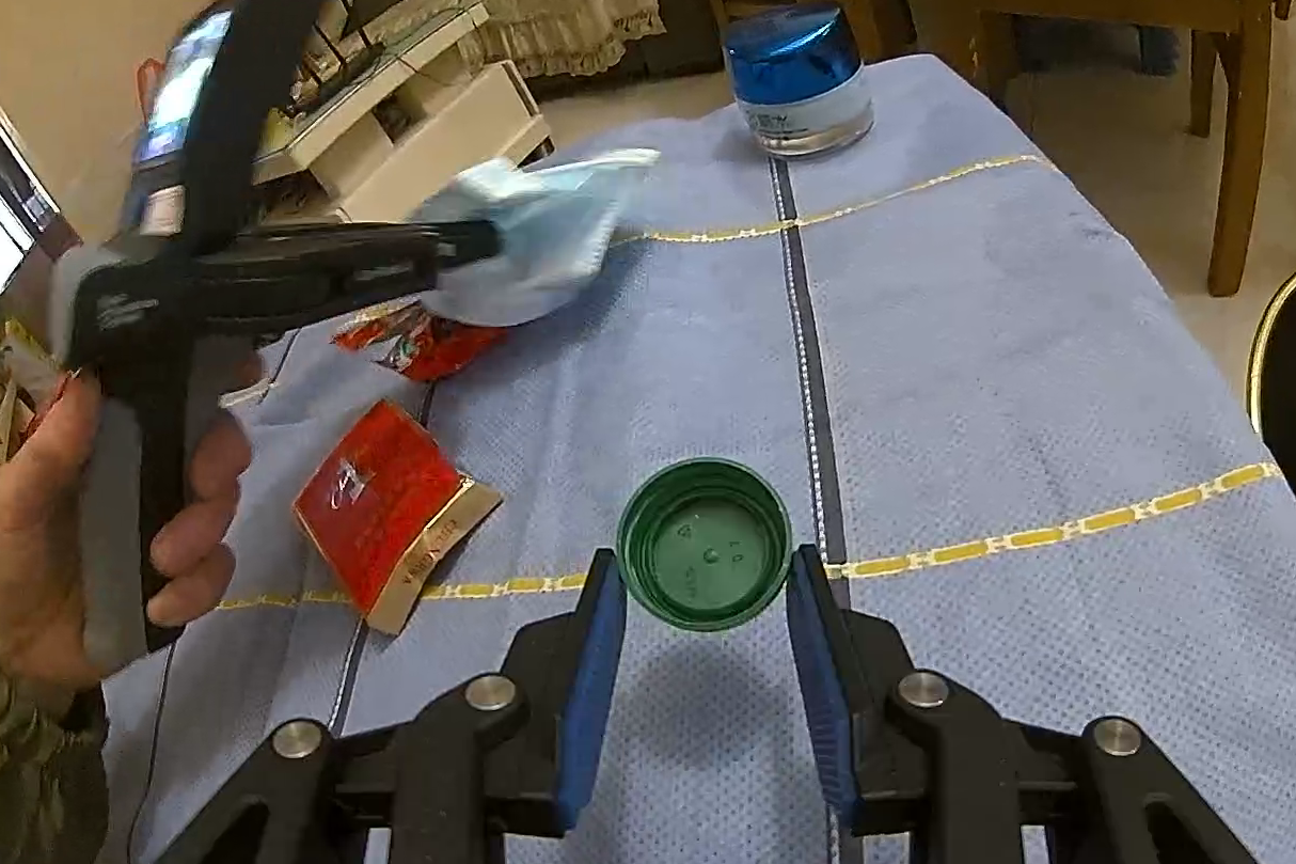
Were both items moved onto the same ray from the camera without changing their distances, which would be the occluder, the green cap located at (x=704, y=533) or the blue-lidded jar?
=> the green cap
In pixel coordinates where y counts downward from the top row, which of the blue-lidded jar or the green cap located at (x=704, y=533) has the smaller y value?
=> the blue-lidded jar
